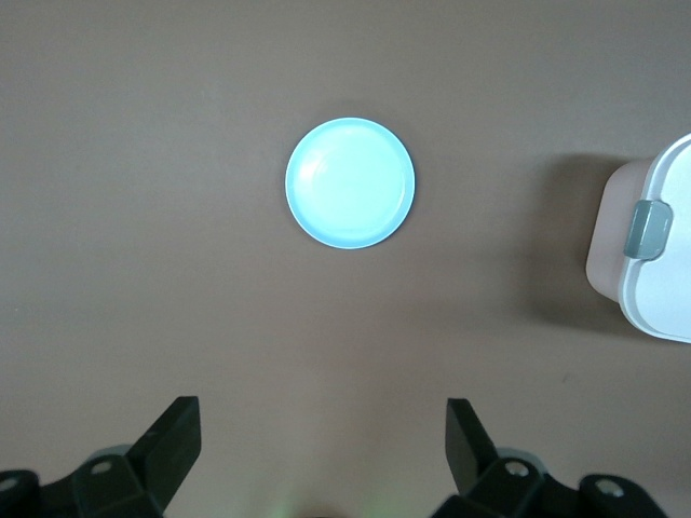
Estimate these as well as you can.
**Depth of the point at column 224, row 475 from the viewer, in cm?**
About 70.5 centimeters.

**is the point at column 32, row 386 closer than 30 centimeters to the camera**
No.

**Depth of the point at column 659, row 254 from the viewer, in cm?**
That's 46.1 centimeters.

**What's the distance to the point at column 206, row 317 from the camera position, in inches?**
The point at column 206, row 317 sits about 26.0 inches away.

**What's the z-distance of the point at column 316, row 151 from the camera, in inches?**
Its depth is about 23.6 inches.

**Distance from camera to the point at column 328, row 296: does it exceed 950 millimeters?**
No.

